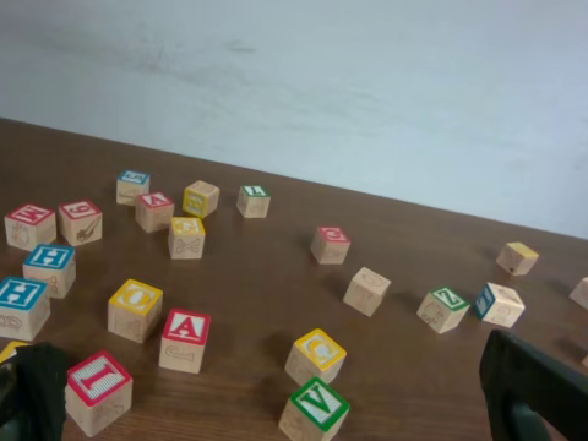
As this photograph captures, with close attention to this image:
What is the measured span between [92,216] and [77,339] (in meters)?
0.131

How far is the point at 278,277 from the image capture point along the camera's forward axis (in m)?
0.408

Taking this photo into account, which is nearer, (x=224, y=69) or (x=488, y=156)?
(x=224, y=69)

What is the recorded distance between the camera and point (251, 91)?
0.568 metres

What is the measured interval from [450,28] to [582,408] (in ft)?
1.900

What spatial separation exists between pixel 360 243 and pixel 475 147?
26.5 centimetres

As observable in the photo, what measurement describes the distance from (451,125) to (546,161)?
0.559ft

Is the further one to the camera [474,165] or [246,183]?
[474,165]

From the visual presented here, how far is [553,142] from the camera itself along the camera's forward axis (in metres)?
0.632

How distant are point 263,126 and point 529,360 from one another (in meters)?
0.550

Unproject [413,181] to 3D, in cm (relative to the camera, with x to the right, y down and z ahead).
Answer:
(18.9, -6.2, 65.4)

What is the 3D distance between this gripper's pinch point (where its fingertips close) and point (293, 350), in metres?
0.213

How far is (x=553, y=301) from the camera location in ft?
1.670

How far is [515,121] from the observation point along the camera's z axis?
2.010 feet

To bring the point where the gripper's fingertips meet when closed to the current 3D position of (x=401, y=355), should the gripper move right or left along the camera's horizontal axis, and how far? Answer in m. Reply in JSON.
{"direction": "right", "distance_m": 0.102}

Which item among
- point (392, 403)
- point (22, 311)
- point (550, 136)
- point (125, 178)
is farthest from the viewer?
point (550, 136)

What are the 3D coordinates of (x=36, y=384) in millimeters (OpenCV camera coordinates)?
(-50, 32, 73)

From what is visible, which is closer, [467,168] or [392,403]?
[392,403]

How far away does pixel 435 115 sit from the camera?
601 millimetres

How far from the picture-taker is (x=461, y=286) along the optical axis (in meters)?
0.487

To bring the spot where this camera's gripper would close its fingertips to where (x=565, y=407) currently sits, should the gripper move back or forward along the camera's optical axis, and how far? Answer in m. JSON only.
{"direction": "back", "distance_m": 0.027}

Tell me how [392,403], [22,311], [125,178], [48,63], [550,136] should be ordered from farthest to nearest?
[550,136]
[48,63]
[125,178]
[392,403]
[22,311]

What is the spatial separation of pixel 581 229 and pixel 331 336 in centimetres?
58.5

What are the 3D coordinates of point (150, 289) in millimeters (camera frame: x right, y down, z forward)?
(-113, 54, 301)

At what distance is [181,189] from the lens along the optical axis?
1.691ft

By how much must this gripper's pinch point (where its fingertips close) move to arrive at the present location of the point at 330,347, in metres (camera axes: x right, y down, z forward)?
(0.035, 0.062, 0.208)

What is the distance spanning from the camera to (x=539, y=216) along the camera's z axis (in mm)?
698
